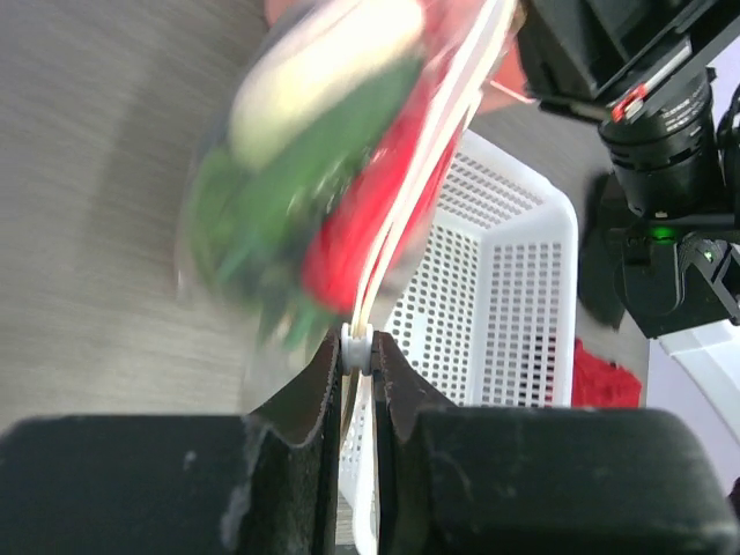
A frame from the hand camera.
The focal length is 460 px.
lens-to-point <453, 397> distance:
20.0 inches
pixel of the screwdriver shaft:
No screwdriver shaft in this image
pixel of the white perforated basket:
<515, 289>
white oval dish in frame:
No
